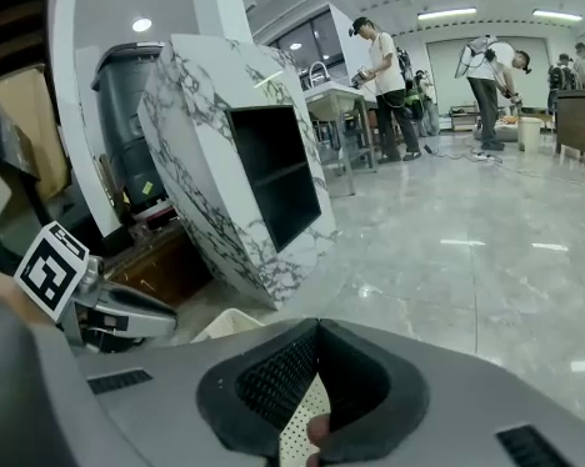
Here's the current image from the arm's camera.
What distance separates the counter seen at 229,151 from the camera (centimetres)? Leave out the unit. 44.0
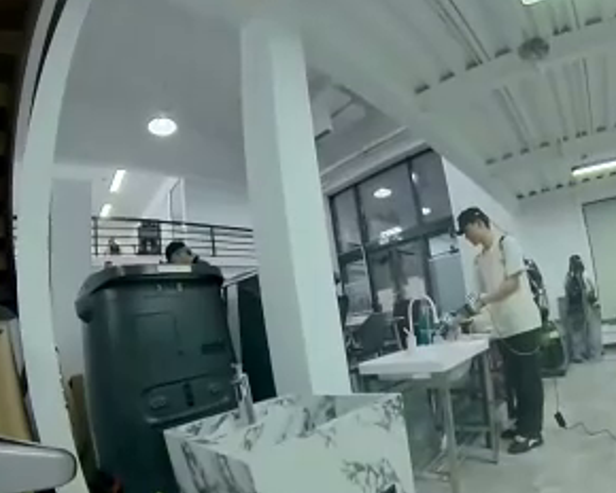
What distance separates the sink seen at 287,447 from the camera (centimetres)? Leave out the unit. 48.5
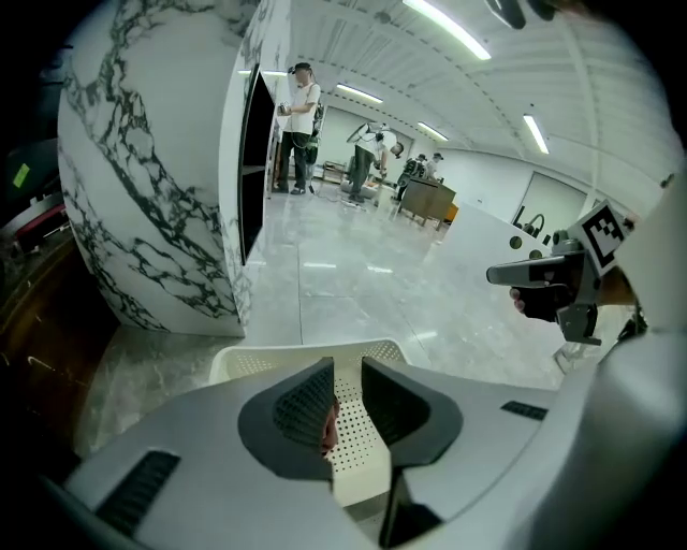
What distance separates the basket seen at 259,361 from the camera (centimetres)? Leave out the unit. 24.8
